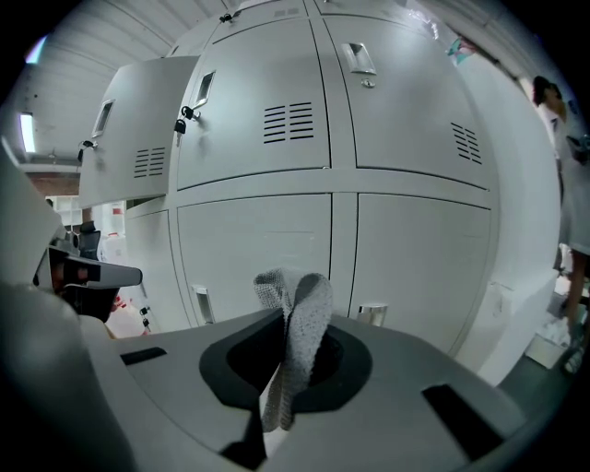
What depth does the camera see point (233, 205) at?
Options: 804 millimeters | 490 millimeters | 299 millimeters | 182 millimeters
182 millimeters
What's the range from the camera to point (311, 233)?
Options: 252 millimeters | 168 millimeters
168 millimeters
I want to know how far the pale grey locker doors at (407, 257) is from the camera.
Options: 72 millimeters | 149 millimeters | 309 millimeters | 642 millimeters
149 millimeters
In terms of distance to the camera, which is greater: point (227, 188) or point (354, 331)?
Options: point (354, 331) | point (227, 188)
point (227, 188)
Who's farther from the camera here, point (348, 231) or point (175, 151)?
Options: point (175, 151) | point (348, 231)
point (175, 151)
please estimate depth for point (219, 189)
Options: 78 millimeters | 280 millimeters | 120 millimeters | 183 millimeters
183 millimeters
